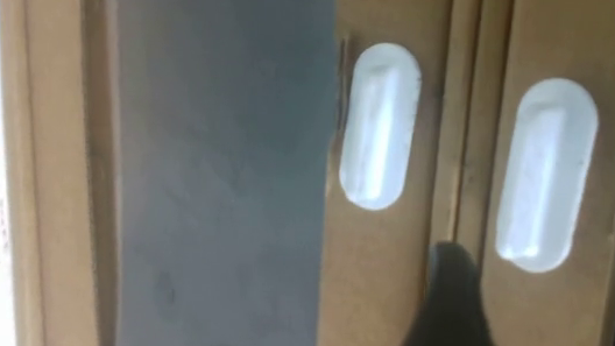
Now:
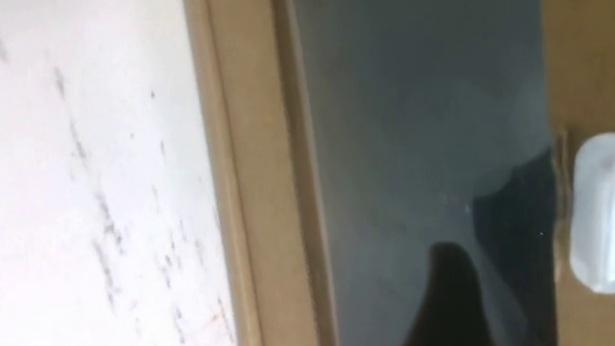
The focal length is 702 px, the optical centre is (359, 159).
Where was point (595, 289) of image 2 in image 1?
[360, 205]
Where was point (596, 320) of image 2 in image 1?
[359, 238]
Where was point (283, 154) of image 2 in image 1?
[76, 37]
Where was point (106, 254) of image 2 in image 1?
out of view
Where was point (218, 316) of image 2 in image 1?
out of view
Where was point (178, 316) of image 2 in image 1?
out of view
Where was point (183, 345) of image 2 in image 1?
out of view
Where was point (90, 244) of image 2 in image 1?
out of view
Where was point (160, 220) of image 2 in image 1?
out of view
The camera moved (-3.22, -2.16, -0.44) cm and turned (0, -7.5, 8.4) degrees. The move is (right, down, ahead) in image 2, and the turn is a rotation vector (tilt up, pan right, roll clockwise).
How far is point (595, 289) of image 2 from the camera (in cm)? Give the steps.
Same point in image 1: (360, 205)
Lens distortion: small
Without the rotation = (360, 205) rotated by (0, 7.5, -8.4) degrees = (459, 198)
Disparity in x = 459 - 595 = -136 px
Pixels from centre = 459 - 359 = 100 px
Depth = (focal length * move right - pixels from centre * move ahead) / disparity = (702 * (-3.22) - 100 * (-0.44)) / (-136) = (-2260.44 - (-44)) / (-136) = -2216.44 / (-136) = 16.3 cm
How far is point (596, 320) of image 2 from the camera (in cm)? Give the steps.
Same point in image 1: (359, 238)
Lens distortion: small
Without the rotation = (359, 238) rotated by (0, 7.5, -8.4) degrees = (463, 231)
Disparity in x = 463 - 596 = -133 px
Pixels from centre = 463 - 359 = 104 px
Depth = (focal length * move right - pixels from centre * move ahead) / disparity = (702 * (-3.22) - 104 * (-0.44)) / (-133) = (-2260.44 - (-45.76)) / (-133) = -2214.68 / (-133) = 16.7 cm
